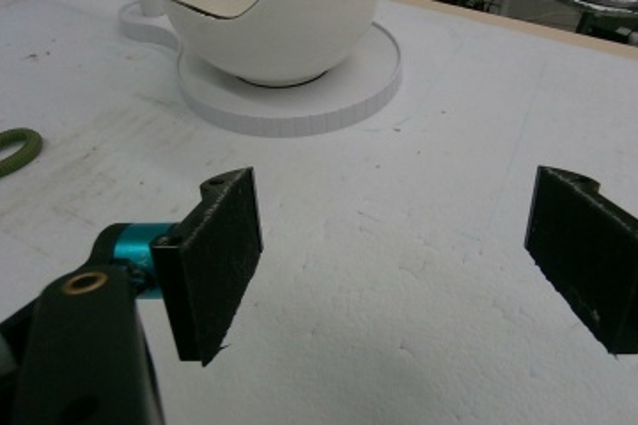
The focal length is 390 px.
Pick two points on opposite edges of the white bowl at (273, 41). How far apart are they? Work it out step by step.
Real span ~ 10.3 cm
Edge pixels: (185, 43), (355, 43)
Span in the image = 355 - 185 = 170 px
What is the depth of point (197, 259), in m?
0.075
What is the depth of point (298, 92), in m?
0.257
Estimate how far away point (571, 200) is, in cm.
9.2
